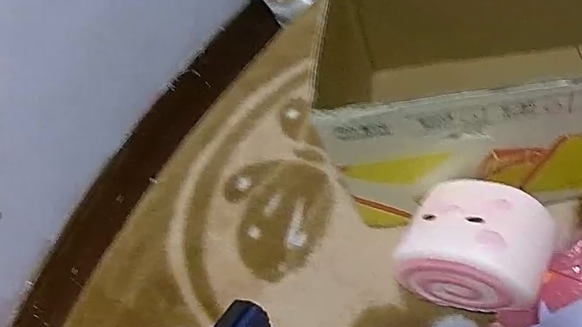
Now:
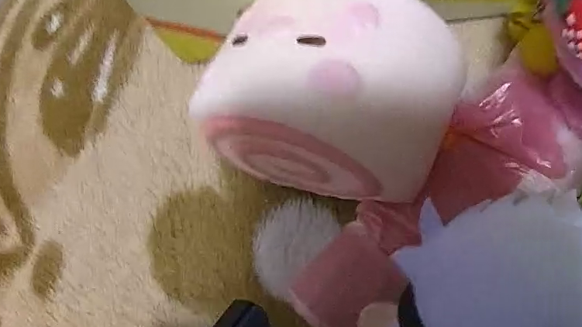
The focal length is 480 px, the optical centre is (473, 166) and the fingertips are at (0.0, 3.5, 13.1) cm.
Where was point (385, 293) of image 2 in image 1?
out of view
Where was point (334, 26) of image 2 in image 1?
[485, 211]
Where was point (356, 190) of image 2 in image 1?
[496, 304]
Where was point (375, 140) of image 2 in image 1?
[510, 274]
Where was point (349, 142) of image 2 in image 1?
[496, 275]
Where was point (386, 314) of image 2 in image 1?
out of view
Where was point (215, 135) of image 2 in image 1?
[411, 271]
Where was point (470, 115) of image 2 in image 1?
[560, 260]
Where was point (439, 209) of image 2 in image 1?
[548, 307]
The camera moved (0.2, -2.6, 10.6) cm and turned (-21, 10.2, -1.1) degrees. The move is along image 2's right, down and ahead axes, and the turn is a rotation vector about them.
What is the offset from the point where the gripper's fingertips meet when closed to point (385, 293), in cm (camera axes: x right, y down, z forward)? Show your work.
Match in image 1: out of view, so can't triangulate
Estimated depth: about 12.5 cm
Right of the camera = (x - centre x) * depth / focal length = (385 - 473) * 12.5 / 480 = -2.3 cm
Down from the camera = (y - centre y) * depth / focal length = (293 - 166) * 12.5 / 480 = 3.3 cm
From the fingertips = (right, down, depth) - fingertips = (-2.3, 3.3, 12.5) - (0.0, 3.5, 13.1) = (-2.3, -0.2, -0.6) cm
Would the fingertips close on that exact spot? maybe
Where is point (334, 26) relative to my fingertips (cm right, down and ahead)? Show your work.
Match in image 1: (485, 211)
Lens distortion: too large to triangulate
Estimated depth: about 11.2 cm
Right of the camera: about -3.5 cm
Down from the camera: about -3.5 cm
From the fingertips = (right, down, depth) - fingertips = (-3.5, -3.5, 11.2) - (0.0, 3.5, 13.1) = (-3.5, -7.0, -1.9) cm
Would the fingertips close on that exact spot? no
